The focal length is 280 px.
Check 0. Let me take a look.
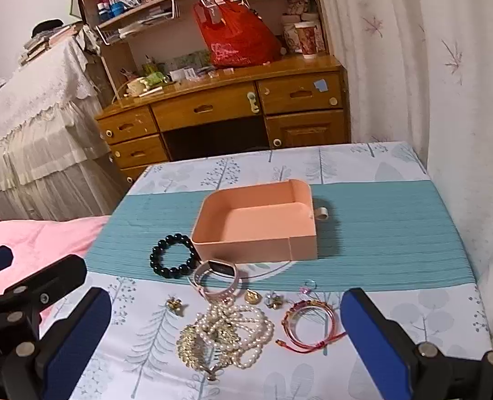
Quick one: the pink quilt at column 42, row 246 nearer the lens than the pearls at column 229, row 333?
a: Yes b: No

b

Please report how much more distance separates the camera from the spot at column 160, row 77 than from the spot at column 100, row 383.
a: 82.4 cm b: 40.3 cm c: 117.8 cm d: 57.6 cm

c

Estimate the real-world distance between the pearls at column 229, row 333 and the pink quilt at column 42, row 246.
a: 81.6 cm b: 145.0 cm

a

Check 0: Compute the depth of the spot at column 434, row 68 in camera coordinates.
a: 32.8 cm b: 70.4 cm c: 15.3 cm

a

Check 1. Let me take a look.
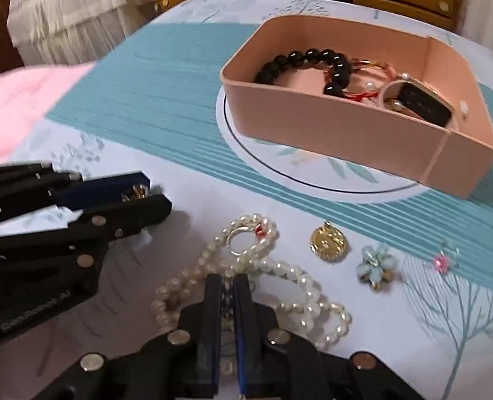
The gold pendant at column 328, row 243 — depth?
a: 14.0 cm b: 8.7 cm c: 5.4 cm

a

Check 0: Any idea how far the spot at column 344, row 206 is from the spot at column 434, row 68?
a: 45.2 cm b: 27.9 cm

b

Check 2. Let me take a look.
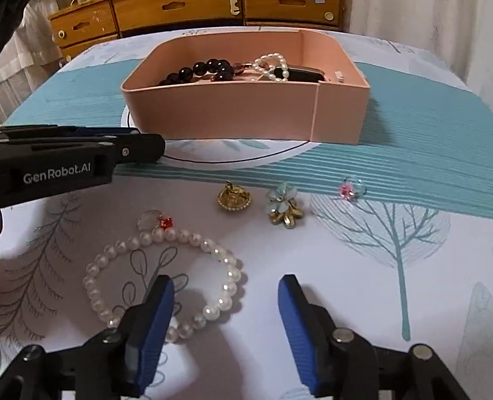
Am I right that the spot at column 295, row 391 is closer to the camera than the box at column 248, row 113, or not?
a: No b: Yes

b

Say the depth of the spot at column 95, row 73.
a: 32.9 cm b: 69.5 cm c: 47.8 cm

a

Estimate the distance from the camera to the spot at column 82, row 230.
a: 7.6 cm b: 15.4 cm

b

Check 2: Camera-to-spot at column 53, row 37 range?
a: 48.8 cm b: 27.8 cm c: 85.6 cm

c

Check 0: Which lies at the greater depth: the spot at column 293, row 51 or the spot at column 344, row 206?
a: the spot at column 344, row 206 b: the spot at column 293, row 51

b

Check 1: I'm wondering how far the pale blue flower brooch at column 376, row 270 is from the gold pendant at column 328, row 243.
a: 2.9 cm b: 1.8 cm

a

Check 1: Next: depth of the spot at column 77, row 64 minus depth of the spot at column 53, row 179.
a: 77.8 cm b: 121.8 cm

b

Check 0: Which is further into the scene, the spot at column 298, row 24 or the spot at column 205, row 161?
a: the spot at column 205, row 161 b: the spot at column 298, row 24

b

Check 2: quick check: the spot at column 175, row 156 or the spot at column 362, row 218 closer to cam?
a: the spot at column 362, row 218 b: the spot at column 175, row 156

a

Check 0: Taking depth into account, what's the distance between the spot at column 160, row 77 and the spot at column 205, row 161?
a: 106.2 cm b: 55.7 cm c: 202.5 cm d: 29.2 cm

a

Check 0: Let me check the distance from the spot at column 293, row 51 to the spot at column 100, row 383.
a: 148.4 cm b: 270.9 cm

a

